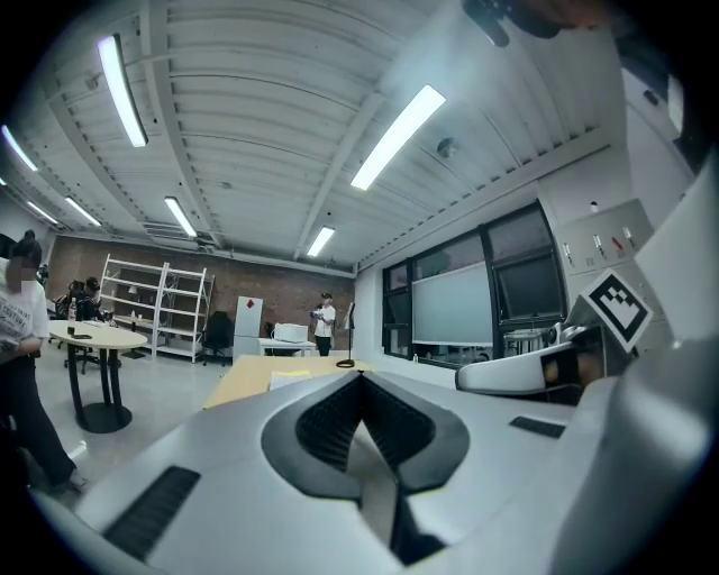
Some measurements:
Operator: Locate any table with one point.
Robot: (231, 377)
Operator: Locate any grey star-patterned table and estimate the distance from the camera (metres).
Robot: Grey star-patterned table not found.
